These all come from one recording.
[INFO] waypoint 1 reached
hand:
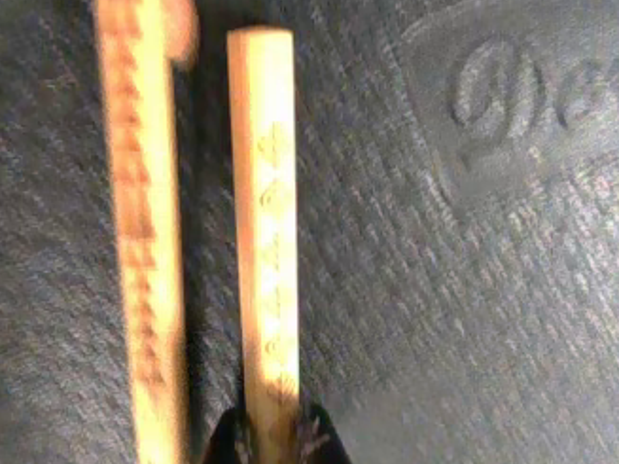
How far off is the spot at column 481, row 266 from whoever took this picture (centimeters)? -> 9.4cm
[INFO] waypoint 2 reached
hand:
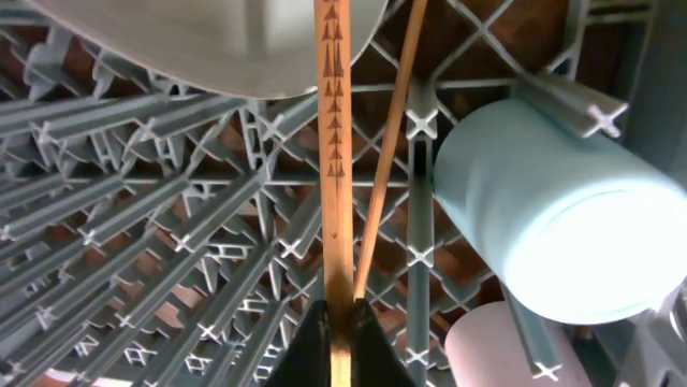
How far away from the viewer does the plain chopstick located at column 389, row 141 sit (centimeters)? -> 17.5cm
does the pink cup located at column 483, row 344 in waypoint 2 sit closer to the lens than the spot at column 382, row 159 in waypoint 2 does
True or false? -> False
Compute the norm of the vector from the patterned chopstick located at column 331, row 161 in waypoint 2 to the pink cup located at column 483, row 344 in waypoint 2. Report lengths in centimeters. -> 18.0cm
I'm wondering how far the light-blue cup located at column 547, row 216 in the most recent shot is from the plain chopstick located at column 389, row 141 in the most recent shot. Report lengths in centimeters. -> 8.9cm
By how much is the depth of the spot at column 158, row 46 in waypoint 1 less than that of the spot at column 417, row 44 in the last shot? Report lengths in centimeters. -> 10.2cm
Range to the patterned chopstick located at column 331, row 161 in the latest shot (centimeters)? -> 8.2cm
